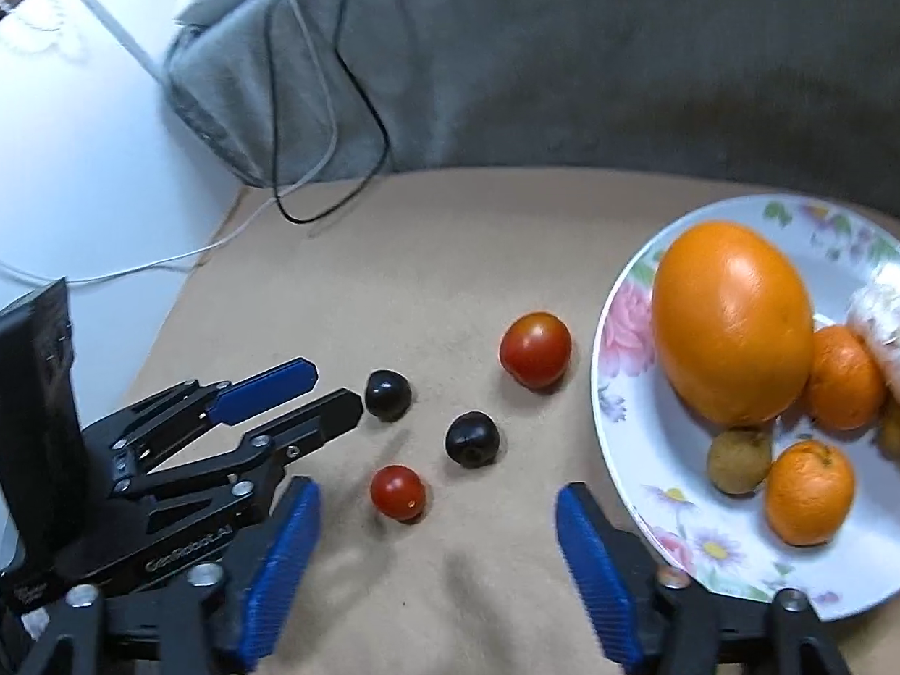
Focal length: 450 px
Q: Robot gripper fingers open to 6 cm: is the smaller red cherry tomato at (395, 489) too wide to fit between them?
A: no
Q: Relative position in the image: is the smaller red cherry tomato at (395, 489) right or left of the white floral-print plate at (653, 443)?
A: left
